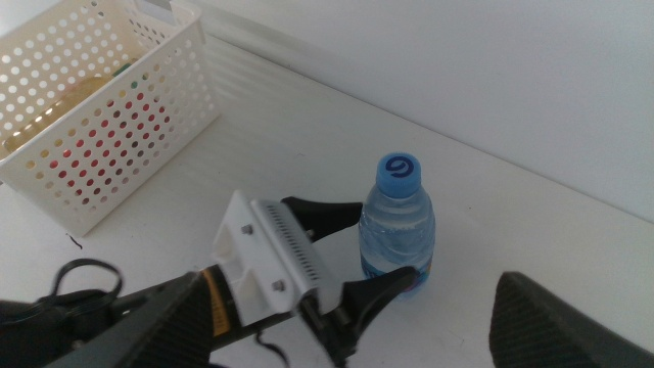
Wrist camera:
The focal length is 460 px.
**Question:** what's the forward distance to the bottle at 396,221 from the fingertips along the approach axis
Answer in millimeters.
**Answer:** approx. 216 millimeters

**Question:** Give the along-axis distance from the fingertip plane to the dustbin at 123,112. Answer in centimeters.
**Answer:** approx. 35.5 centimeters

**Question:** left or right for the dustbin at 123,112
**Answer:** left

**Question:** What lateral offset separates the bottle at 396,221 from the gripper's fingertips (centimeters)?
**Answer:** right 4.6 centimeters

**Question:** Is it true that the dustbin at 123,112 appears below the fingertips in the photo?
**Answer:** no

